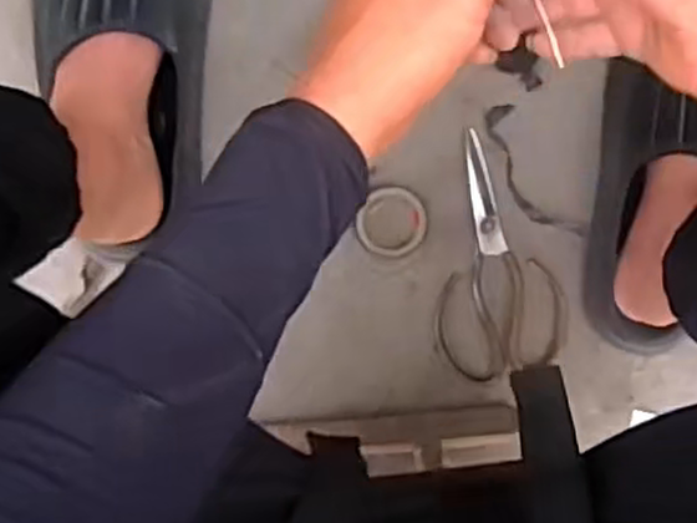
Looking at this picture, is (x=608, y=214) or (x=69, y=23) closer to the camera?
(x=69, y=23)

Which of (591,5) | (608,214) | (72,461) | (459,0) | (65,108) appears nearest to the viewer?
(72,461)

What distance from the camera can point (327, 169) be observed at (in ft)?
1.198

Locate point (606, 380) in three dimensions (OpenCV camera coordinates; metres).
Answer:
(0.218, 0.100, 0.757)

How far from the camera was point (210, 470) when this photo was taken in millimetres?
354

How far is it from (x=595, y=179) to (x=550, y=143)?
0.158 feet

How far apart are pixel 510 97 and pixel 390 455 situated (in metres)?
0.303

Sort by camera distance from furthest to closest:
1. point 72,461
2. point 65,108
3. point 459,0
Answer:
point 65,108 > point 459,0 > point 72,461

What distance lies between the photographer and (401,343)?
745 millimetres

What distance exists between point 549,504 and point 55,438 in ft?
0.772

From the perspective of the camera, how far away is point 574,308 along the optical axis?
74.9cm

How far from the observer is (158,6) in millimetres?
647

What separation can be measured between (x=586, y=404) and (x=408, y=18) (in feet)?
1.544

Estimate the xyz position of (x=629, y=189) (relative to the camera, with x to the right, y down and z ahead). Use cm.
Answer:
(22.1, -5.6, 69.8)

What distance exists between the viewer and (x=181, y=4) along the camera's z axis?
666 millimetres

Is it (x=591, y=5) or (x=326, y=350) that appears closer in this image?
(x=591, y=5)

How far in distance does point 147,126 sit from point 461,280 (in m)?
0.267

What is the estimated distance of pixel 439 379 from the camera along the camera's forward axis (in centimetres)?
75.0

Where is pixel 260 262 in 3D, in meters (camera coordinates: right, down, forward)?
(-0.031, 0.000, 0.353)

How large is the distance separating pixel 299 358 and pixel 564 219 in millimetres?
240

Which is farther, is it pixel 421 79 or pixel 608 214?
pixel 608 214

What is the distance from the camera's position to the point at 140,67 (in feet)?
2.154

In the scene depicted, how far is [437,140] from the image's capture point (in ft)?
2.393
